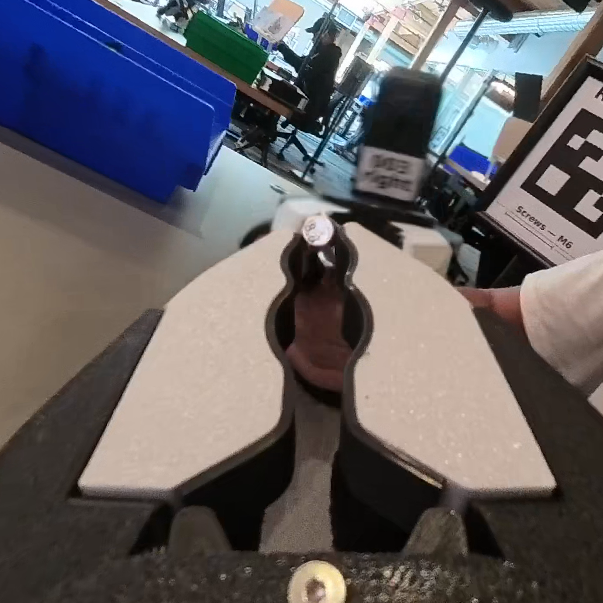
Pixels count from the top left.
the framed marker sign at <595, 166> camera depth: 0.69 metres.
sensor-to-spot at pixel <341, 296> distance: 0.27 metres.
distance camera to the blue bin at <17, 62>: 0.36 metres.
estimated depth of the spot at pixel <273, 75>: 1.75 metres.
